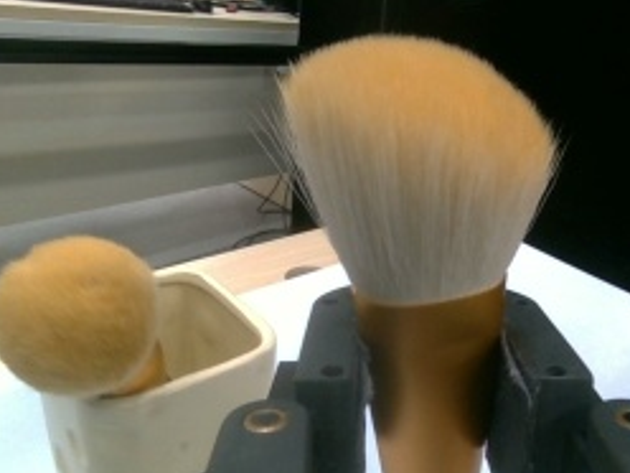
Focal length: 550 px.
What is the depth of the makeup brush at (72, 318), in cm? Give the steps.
Physical span ≈ 4.2 cm
Endpoints: (63, 240), (81, 394)
Span in the image = √((81 - 63)² + (394 - 240)²) = 155 px
Depth = focal length · physical span / span in the image = 550 · 4.2 / 155 = 14.9 cm
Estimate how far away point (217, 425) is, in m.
0.225
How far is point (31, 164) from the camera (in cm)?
132.1
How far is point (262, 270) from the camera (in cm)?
53.8
